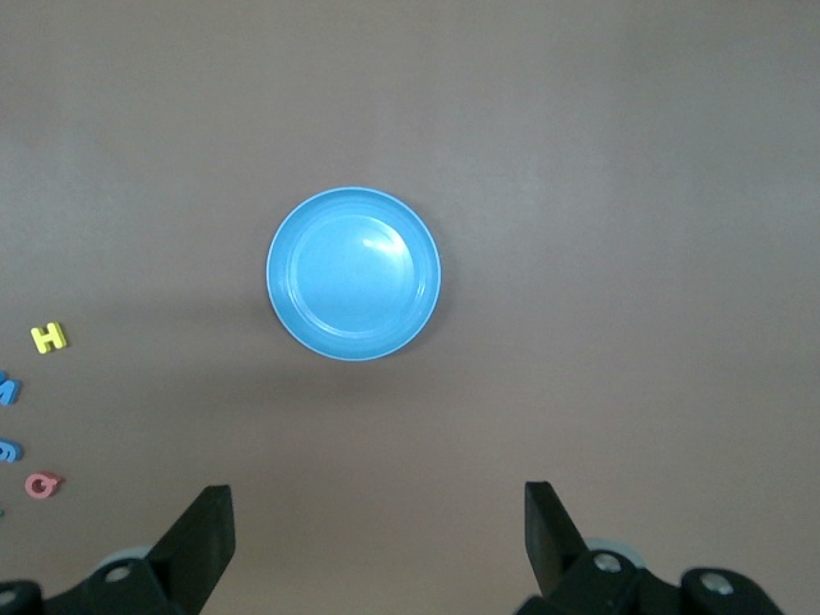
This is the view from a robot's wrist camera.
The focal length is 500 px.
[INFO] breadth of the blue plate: 19.7 cm
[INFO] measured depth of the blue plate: 58.0 cm
